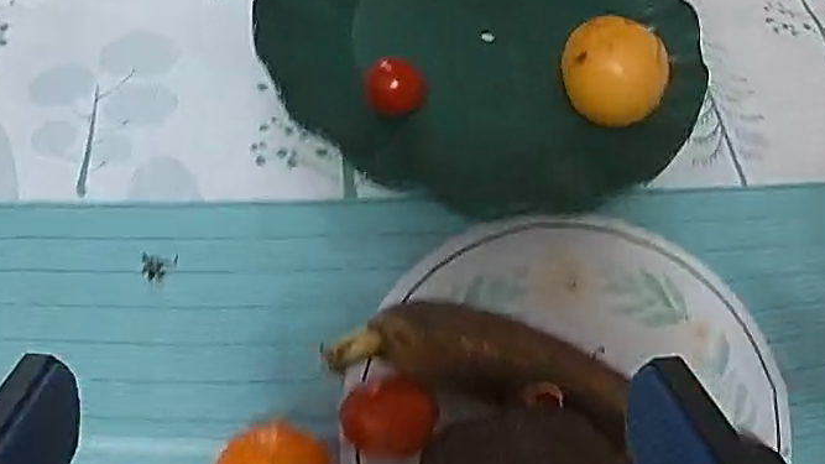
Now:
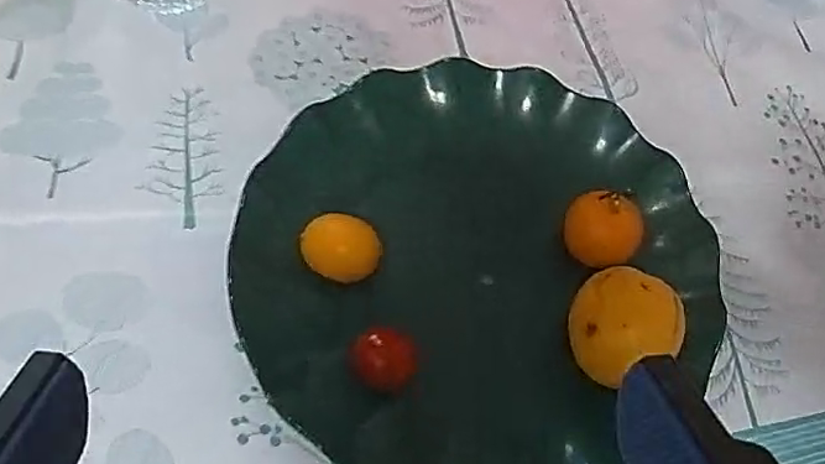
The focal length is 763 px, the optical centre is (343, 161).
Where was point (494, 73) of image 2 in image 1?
out of view
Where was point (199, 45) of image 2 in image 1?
out of view
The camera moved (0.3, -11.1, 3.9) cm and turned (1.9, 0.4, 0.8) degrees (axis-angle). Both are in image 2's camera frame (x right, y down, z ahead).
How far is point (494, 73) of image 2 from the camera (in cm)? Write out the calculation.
In image 1: out of view, so can't triangulate
Depth by eye ≈ 41.7 cm
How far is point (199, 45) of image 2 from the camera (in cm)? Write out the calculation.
In image 1: out of view, so can't triangulate
Depth by eye ≈ 45.9 cm
